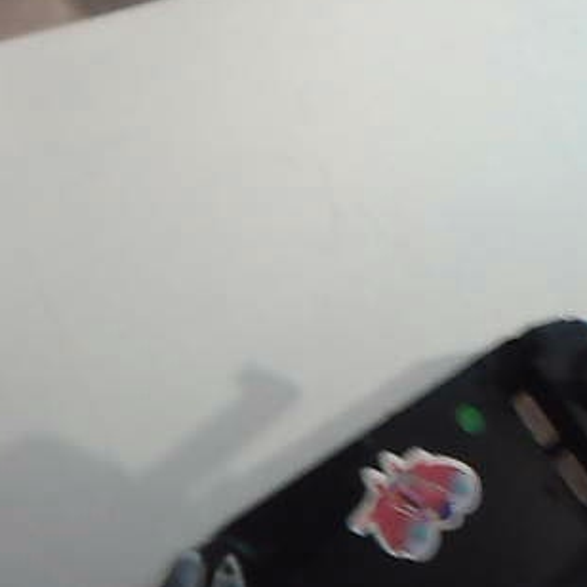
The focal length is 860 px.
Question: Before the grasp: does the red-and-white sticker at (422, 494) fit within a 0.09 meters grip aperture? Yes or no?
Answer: Yes.

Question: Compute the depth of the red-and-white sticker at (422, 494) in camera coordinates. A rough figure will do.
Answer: 0.30 meters or so.

